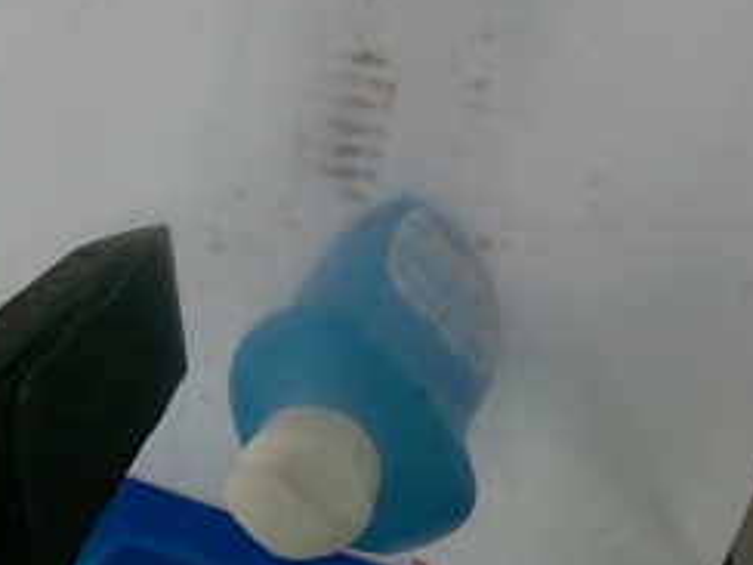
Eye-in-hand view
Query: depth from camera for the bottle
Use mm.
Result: approximately 171 mm
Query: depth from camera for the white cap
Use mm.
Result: approximately 143 mm
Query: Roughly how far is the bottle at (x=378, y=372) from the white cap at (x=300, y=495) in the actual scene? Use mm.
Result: approximately 37 mm
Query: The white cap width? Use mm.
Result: approximately 32 mm
